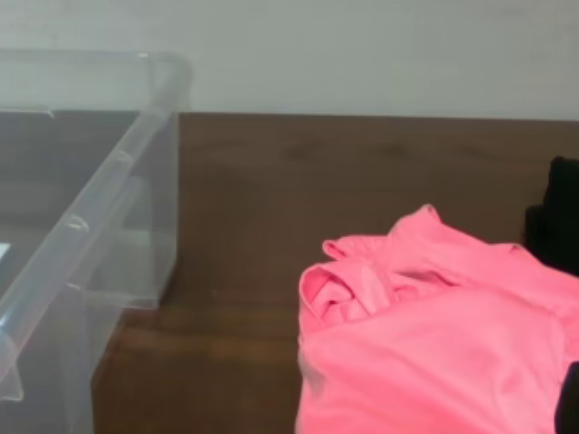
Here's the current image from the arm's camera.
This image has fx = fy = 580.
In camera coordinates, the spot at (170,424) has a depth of 29 centimeters.
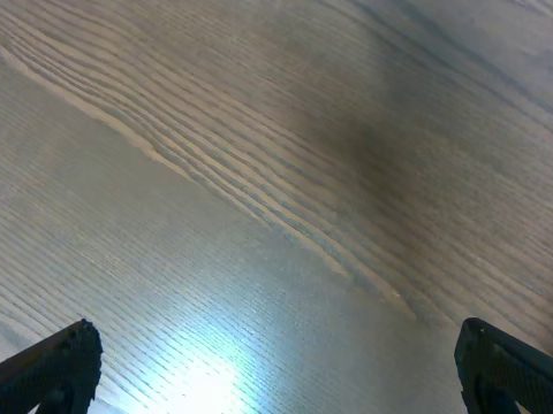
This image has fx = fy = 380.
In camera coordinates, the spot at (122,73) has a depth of 33 centimeters.
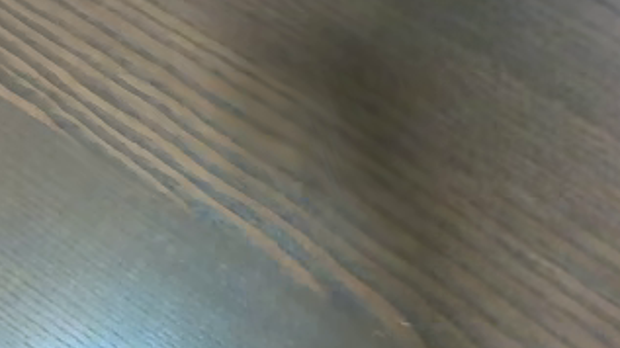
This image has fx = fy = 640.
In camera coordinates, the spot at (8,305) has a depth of 29 centimeters.
